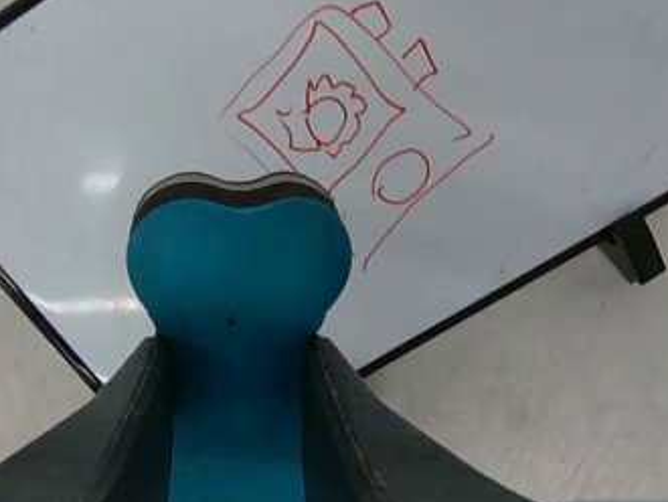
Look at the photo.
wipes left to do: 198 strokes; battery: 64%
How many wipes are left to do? There are 198 strokes left to do.
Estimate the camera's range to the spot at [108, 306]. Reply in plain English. About 32.5 cm from the camera.
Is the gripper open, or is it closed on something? The gripper is closed on something blue.
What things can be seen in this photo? A blue eraser held by dark gripper fingers, a whiteboard with a red line drawing on it, and a pale floor are in view.
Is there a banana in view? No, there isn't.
